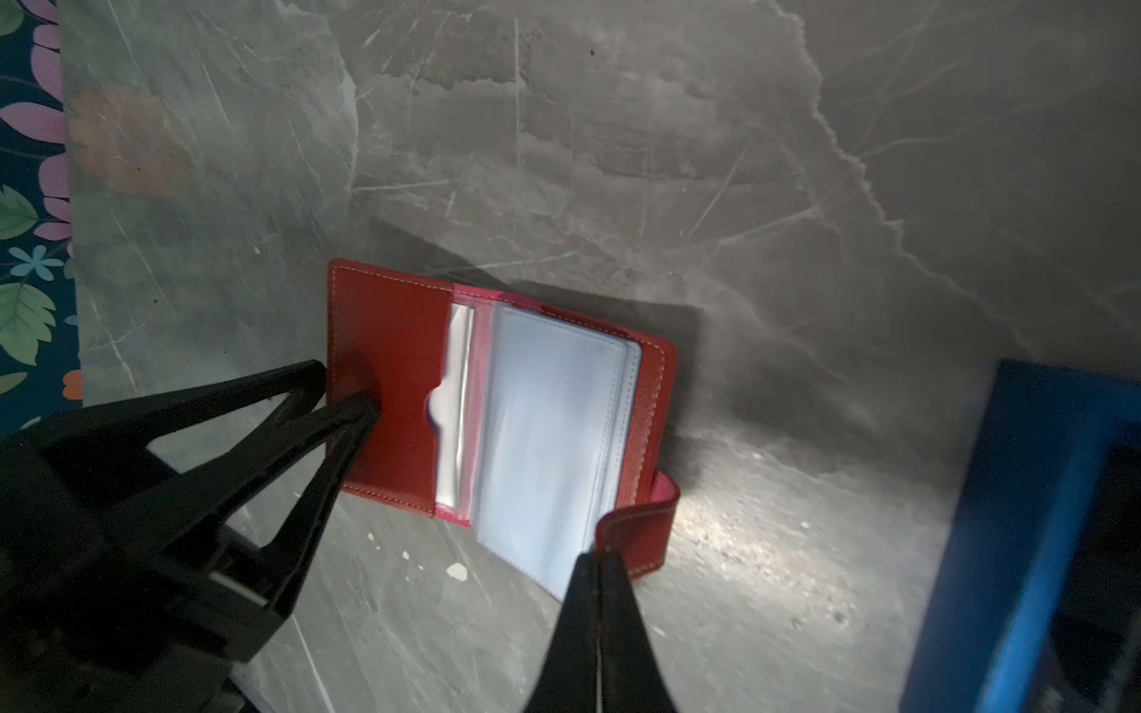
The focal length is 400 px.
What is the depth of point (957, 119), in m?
0.101
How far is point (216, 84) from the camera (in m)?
0.240
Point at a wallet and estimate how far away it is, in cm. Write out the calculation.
Pixel: (520, 392)
Endpoints: (473, 531), (521, 295)
Size in the image = sqrt((521 - 473)^2 + (531 - 295)^2) = 241 px
Real size: about 9.9 cm
Depth = focal length * real size / size in the image = 400 * 9.9 / 241 = 16.4 cm
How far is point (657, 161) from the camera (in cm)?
13.4
